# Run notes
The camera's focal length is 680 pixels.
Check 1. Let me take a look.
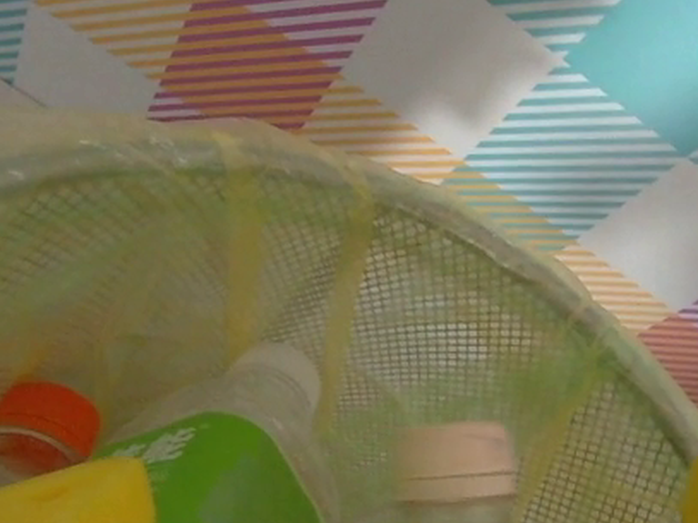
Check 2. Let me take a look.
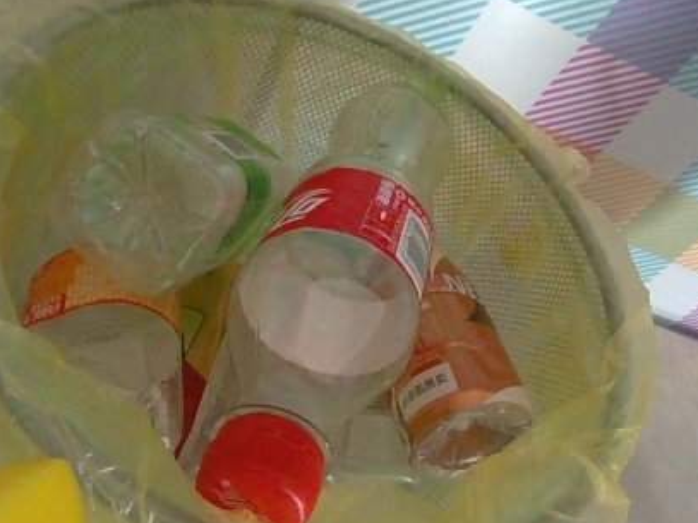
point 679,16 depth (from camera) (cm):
49.7
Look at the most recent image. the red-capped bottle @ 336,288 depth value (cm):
21.2
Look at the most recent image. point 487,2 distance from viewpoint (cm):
50.4
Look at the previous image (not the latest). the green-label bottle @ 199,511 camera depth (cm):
14.0
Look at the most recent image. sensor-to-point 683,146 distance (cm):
59.7
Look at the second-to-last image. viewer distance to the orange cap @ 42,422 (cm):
20.2
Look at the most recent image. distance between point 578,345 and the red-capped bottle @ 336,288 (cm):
14.0
